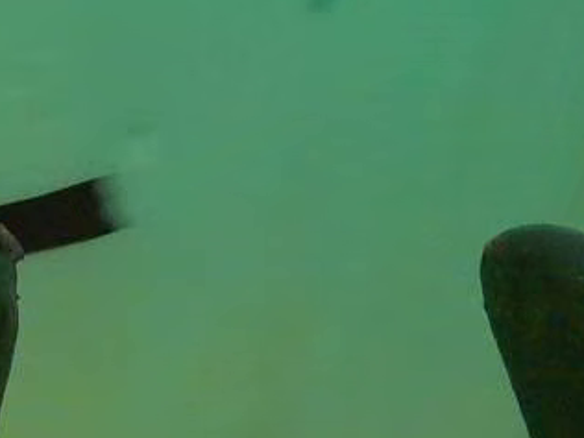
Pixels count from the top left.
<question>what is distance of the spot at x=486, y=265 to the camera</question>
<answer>Looks like 103 mm.</answer>
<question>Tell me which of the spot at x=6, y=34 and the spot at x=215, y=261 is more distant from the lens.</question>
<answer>My answer is the spot at x=215, y=261.</answer>
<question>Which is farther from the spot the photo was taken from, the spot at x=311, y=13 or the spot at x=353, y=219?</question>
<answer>That's the spot at x=353, y=219.</answer>
